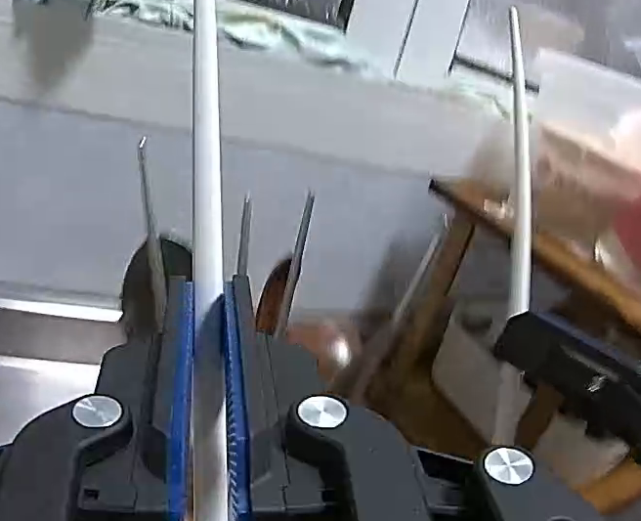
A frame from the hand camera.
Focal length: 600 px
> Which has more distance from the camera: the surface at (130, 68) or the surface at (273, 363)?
The surface at (130, 68)
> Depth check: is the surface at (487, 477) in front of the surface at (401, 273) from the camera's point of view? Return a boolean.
True
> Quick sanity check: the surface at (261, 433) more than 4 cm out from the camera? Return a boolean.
True
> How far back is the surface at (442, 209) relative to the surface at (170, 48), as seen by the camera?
17.2 cm
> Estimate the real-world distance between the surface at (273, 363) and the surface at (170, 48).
31.0 cm
